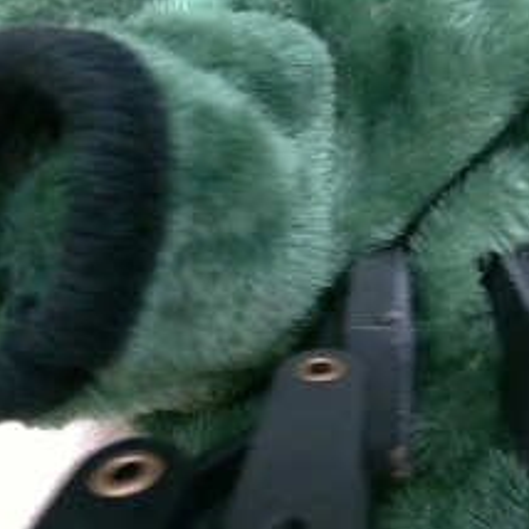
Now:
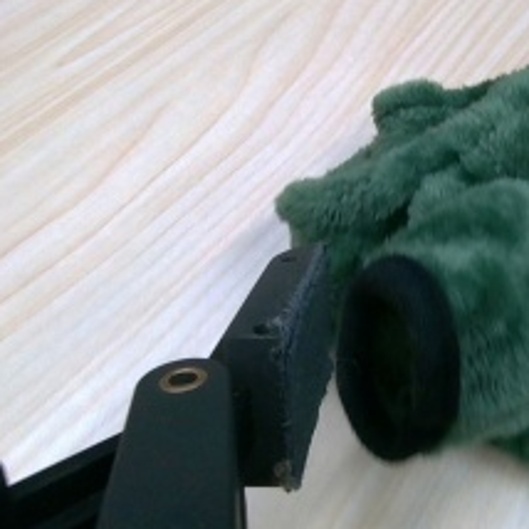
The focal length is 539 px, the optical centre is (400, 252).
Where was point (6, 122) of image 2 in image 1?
out of view
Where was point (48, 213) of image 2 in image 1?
out of view
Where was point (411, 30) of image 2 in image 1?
out of view
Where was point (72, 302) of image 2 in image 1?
out of view
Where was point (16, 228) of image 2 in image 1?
out of view
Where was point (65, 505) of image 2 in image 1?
on the gripper
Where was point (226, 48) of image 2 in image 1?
out of view
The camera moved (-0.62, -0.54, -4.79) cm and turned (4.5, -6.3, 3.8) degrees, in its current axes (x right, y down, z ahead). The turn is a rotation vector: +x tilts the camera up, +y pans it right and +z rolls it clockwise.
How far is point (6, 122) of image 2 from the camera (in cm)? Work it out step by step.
Same point in image 1: out of view, so can't triangulate
Depth ~ 20.3 cm
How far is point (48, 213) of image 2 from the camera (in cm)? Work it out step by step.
Same point in image 1: out of view, so can't triangulate
Depth ~ 18.7 cm
